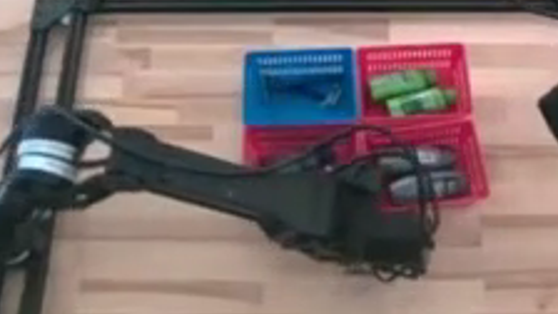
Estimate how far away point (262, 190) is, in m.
0.74
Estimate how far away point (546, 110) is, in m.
0.84
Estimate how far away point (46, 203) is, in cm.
70.5
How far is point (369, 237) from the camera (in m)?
0.80
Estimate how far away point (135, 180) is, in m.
0.69
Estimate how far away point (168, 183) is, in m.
0.70
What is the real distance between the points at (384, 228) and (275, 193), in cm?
12.3
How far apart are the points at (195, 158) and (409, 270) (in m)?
0.31
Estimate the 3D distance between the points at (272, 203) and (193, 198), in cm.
7.3
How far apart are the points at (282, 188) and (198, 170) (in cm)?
8.2
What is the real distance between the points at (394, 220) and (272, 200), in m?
0.13
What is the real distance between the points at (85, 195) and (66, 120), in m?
0.08
